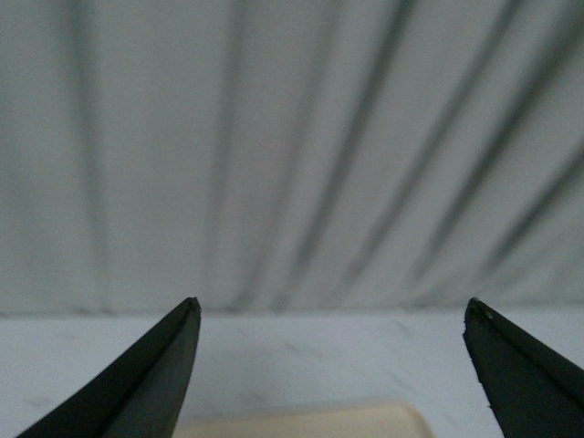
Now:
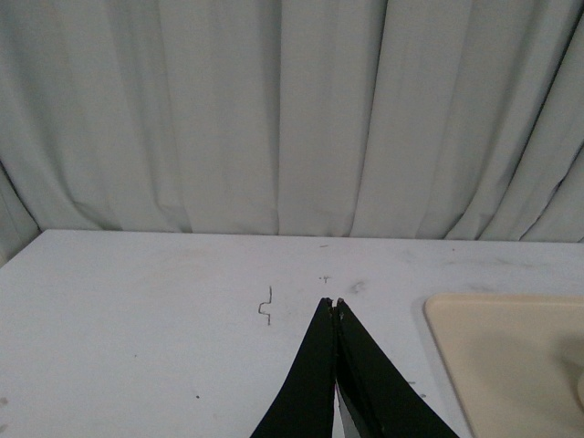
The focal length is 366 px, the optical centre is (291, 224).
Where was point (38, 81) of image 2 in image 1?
out of view
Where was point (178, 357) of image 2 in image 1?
out of view
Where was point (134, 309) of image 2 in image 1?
out of view
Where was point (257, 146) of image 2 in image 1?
out of view
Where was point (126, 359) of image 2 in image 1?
out of view
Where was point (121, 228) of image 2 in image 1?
out of view
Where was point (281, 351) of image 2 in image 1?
out of view
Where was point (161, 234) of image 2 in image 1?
out of view
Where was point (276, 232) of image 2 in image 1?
out of view
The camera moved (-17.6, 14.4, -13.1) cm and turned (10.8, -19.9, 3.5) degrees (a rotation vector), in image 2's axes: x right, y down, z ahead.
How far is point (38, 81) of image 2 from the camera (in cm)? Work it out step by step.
Match in image 1: out of view, so can't triangulate
Estimated depth ≈ 47.1 cm
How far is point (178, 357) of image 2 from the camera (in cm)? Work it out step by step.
Match in image 1: out of view, so can't triangulate
Estimated depth ≈ 40.6 cm
